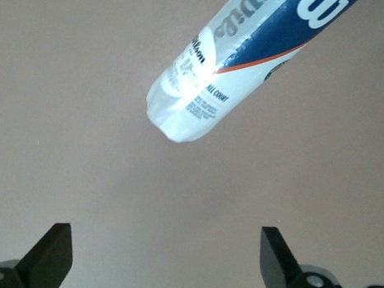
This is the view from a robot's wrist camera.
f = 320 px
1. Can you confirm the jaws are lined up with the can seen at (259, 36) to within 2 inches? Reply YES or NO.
NO.
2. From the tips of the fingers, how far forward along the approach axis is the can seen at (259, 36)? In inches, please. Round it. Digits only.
4
